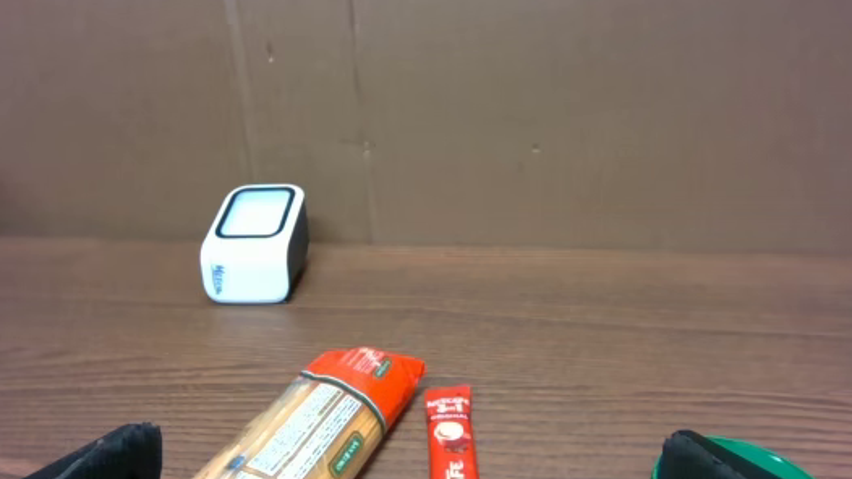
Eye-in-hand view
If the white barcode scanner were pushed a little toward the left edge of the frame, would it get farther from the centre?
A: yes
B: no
A
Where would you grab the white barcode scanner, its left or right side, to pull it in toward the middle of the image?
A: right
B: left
A
